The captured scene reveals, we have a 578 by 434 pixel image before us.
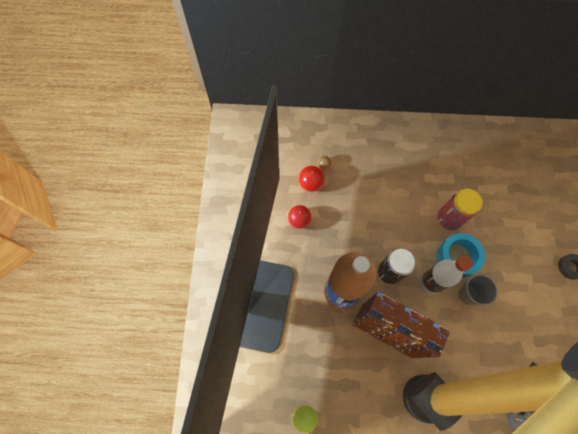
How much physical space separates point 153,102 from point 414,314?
170.1 centimetres

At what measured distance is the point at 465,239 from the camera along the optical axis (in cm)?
108.2

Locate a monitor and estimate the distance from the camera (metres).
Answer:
(241, 288), 0.767 metres

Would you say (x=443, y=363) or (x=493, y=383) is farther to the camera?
(x=443, y=363)

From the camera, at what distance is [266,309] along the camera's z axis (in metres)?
1.056

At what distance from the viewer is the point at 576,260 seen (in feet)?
3.596

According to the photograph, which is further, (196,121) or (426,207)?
(196,121)

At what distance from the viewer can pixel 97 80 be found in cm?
211.7

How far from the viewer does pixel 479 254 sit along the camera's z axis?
1.068 metres

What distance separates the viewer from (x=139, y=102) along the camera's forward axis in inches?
81.77

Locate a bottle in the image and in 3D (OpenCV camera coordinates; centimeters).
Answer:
(443,275), at (34.4, 12.9, 93.9)

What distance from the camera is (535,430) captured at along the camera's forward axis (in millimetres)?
483

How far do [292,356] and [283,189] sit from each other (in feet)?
1.449

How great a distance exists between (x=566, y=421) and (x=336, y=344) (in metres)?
0.605

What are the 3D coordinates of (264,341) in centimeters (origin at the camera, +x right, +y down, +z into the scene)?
(-6.1, 30.4, 103.1)

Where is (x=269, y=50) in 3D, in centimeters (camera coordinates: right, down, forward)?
(-4.7, -41.1, 104.4)

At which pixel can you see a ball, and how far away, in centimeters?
(324,163), 116.3 centimeters

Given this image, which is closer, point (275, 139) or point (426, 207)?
point (275, 139)

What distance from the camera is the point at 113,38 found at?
7.235 ft

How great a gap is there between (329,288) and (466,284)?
33.8 cm

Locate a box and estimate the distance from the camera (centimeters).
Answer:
(401,327), 86.0 centimeters
